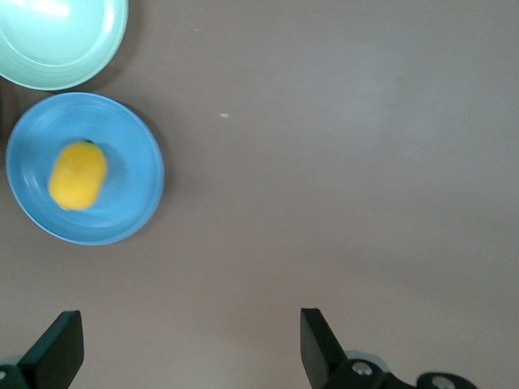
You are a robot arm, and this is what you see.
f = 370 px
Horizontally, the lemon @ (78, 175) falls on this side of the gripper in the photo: left
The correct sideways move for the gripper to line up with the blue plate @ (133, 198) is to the left.
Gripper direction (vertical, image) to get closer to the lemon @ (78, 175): up.
